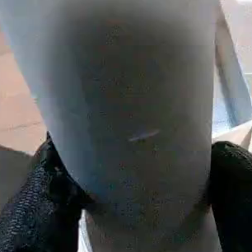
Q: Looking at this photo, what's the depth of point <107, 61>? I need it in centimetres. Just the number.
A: 6.6
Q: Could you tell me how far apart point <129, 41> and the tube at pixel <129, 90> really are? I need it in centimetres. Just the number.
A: 1.1
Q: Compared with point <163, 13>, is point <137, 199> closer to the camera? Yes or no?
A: no
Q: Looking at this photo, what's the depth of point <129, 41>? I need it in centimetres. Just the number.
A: 6.4
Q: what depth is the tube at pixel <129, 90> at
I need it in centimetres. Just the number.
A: 7.0
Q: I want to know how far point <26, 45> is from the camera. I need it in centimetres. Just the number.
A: 6.8
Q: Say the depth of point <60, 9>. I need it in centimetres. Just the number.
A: 6.0
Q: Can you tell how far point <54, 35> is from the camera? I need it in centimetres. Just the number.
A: 6.4
